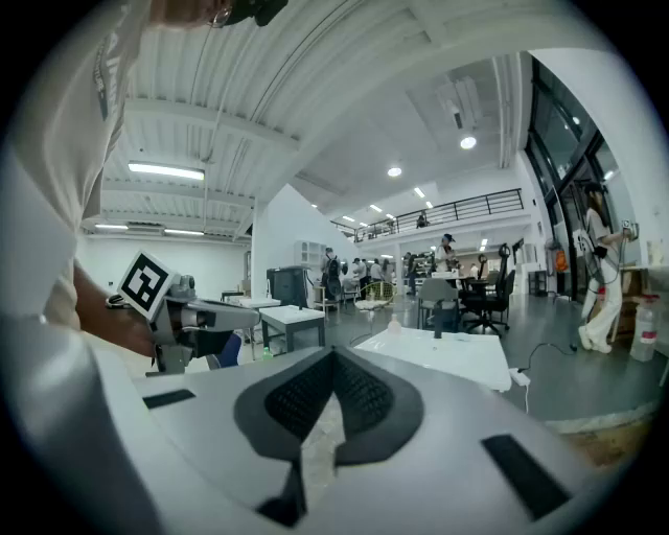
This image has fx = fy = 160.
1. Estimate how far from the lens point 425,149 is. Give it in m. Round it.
4.44 metres
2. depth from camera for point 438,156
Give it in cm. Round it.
460 centimetres
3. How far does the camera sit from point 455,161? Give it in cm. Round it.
441 centimetres
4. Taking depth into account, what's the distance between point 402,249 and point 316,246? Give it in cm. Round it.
384 centimetres
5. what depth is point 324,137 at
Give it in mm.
1451 millimetres
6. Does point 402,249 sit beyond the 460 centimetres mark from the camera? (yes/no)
yes
